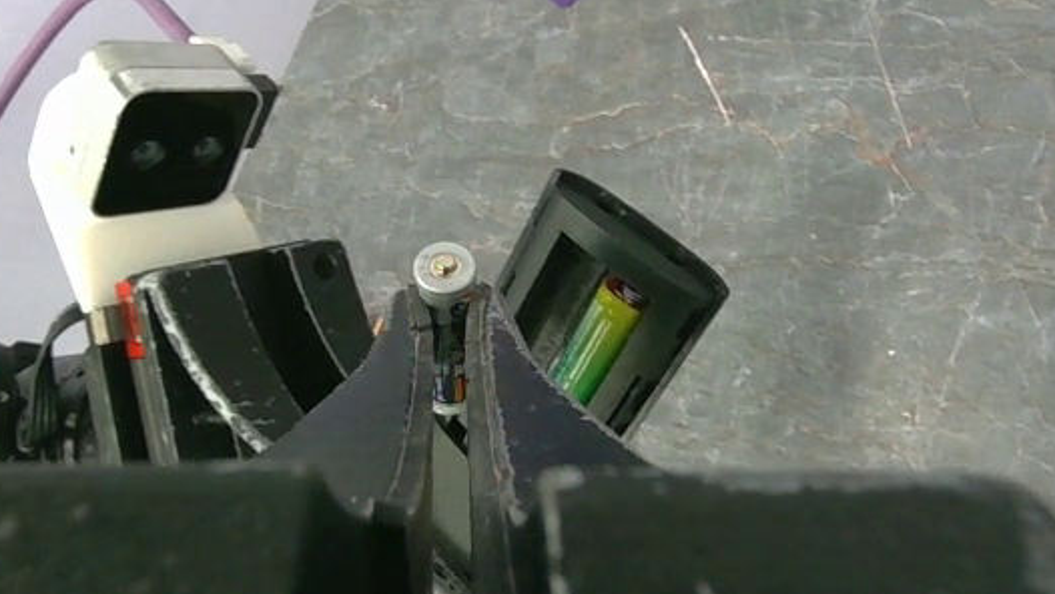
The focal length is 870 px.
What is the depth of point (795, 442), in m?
0.39
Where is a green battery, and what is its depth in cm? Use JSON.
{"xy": [598, 334], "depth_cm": 16.1}
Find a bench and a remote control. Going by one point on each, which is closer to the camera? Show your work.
Bench: at (1021, 187), depth ≈ 35.4 cm
Remote control: at (660, 277), depth ≈ 15.3 cm
Depths: 15.3 < 35.4
Answer: remote control
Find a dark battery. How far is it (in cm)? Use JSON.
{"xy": [442, 271], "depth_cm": 13.6}
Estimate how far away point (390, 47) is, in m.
0.64
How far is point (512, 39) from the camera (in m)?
0.56
